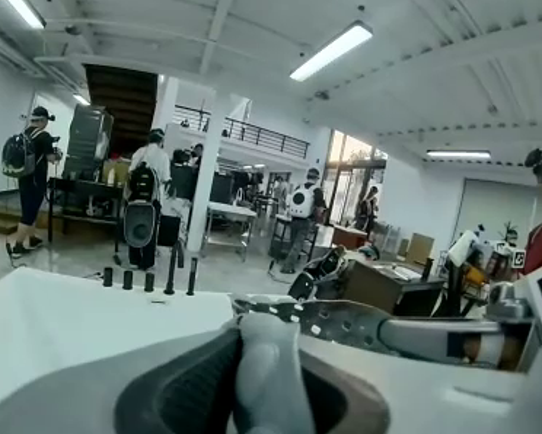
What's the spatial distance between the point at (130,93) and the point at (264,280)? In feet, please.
~13.2 feet.
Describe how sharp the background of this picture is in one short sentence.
The background is somewhat soft and grainy, with little fine detail.
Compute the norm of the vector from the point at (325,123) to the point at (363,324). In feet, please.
~14.4 feet.
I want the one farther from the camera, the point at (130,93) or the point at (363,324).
The point at (130,93).
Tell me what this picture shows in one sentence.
A wide-angle view from a gripper over a white surface shows a large, bright workshop-like room where several people, some wearing backpacks, stand among tables and equipment.
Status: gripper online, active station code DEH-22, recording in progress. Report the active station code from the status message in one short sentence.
The active station code is DEH-22.
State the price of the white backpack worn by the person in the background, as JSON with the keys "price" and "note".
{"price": null, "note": "The price can't be told from the photo."}
